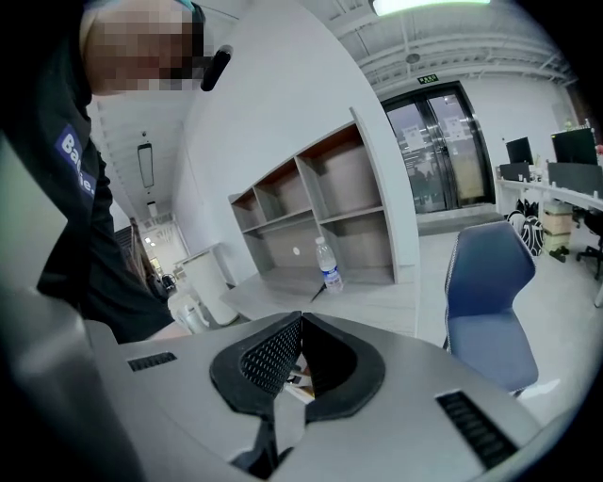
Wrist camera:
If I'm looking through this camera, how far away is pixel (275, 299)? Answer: 62.6 cm or so.
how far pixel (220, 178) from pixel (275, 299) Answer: Approximately 107.6 cm.
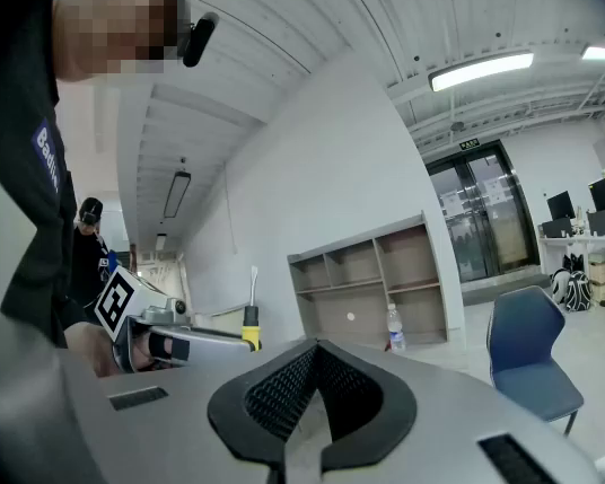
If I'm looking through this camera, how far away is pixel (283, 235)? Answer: 134.3 cm or so.
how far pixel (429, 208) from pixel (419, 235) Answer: Approximately 14.3 cm.
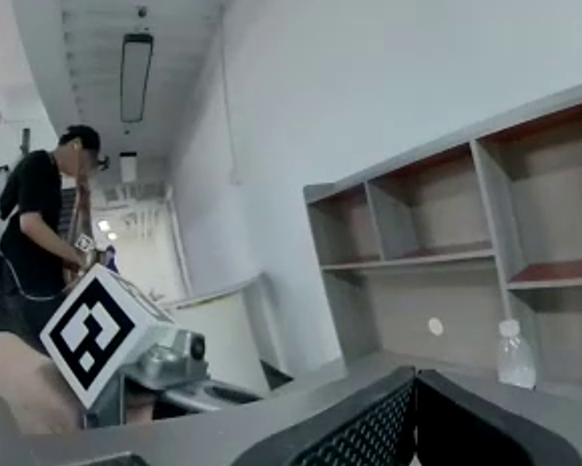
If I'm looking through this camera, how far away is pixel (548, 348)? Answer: 45.4 cm or so.
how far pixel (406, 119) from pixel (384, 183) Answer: Approximately 18.0 cm.
